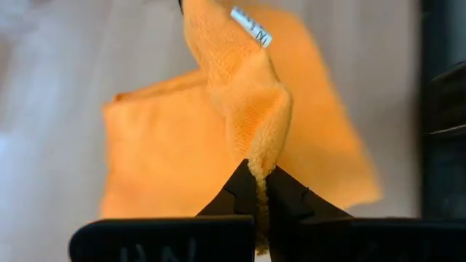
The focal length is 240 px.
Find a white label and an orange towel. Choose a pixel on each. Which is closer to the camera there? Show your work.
White label: pixel (251, 26), depth ≈ 11.6 cm
Orange towel: pixel (212, 117), depth ≈ 22.9 cm
Comparison: 11.6 < 22.9
Closer to the camera: white label
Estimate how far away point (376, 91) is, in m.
0.21
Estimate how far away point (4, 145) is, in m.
0.28
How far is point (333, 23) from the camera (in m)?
0.23
